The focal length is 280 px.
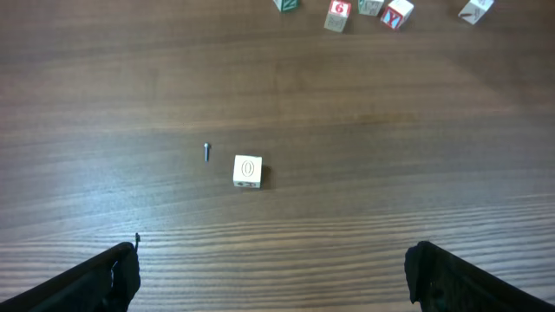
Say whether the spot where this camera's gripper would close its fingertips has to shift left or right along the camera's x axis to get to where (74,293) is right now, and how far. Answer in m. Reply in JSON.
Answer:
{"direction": "left", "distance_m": 0.047}

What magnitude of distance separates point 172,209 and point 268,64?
0.773 feet

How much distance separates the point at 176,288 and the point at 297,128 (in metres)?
0.23

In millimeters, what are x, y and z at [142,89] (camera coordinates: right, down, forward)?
(-181, -90, 375)

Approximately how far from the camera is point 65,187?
1.060 ft

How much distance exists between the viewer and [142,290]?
29.3cm

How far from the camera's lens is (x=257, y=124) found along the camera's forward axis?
0.37 meters

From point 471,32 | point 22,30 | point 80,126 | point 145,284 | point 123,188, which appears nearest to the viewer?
point 145,284

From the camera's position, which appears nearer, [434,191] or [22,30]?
[434,191]

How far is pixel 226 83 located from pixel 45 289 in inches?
13.85

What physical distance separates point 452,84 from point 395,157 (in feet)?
0.53

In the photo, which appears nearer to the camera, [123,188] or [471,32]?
[123,188]

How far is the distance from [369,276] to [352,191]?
0.10m

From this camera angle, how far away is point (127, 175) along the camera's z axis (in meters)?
0.33

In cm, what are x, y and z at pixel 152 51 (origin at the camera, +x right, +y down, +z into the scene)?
(-17.9, -15.0, 39.7)

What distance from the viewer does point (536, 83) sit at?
0.43 metres

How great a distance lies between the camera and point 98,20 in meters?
0.41

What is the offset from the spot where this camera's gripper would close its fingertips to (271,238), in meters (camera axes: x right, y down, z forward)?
(-0.006, 0.060, 0.226)

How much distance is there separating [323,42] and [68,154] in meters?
0.38

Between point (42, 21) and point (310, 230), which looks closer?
point (310, 230)

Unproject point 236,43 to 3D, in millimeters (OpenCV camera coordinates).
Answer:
(-61, -167, 413)

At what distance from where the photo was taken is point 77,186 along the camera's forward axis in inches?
12.77

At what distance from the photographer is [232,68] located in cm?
39.7

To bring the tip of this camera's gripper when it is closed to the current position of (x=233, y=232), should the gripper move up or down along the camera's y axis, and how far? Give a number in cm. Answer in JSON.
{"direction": "down", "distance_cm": 5.2}

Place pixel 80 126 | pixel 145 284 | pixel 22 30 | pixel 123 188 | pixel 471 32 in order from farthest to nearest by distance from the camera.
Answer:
pixel 471 32 > pixel 22 30 > pixel 80 126 > pixel 123 188 > pixel 145 284

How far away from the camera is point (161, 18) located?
1.377ft

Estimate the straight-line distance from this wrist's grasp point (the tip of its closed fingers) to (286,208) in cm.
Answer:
24.1
